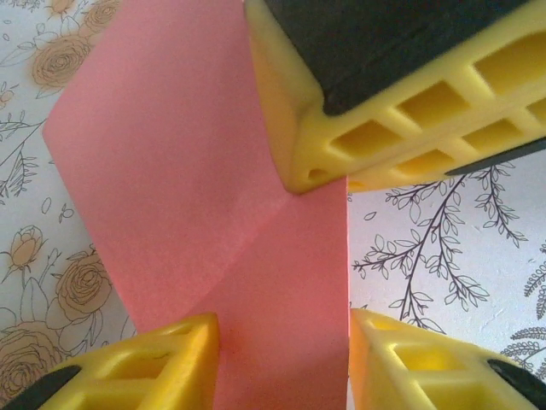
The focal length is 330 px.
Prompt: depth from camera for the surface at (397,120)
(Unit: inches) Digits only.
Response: 2

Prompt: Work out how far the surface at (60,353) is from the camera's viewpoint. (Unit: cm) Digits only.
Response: 13

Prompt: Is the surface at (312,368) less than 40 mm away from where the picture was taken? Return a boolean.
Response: False

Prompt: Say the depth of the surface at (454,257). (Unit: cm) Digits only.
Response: 13

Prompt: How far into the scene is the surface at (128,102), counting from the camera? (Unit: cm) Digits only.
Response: 14

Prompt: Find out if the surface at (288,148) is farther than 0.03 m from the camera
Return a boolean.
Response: True

